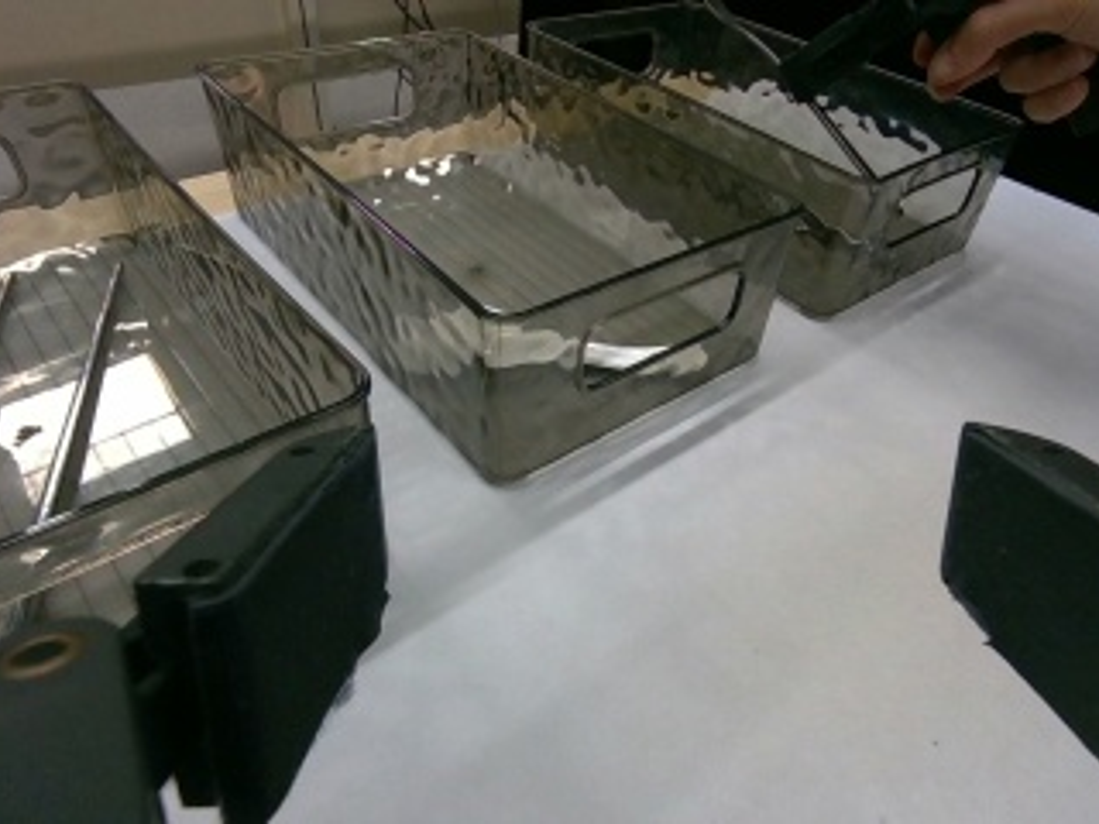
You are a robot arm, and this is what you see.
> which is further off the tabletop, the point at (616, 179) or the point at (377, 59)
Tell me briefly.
Of the point at (616, 179) and the point at (377, 59), the point at (377, 59) is higher.
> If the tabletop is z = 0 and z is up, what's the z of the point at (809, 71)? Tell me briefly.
Relative to the tabletop, the height of the point at (809, 71) is 4 inches.
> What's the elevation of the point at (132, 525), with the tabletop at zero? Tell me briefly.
Measured up from the tabletop, the point at (132, 525) is at 3 inches.
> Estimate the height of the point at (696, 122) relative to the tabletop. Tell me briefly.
Measured up from the tabletop, the point at (696, 122) is at 3 inches.
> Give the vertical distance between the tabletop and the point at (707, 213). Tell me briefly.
The point at (707, 213) is 2 inches above the tabletop.
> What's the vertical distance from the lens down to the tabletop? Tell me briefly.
The lens's height over the tabletop is 8 inches.
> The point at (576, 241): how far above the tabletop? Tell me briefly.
Relative to the tabletop, the height of the point at (576, 241) is 0 inches.
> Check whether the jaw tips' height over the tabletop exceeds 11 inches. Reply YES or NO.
NO
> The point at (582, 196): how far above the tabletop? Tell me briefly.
Relative to the tabletop, the height of the point at (582, 196) is 1 inch.
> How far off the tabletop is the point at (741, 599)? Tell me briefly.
Measured up from the tabletop, the point at (741, 599) is at 0 inches.
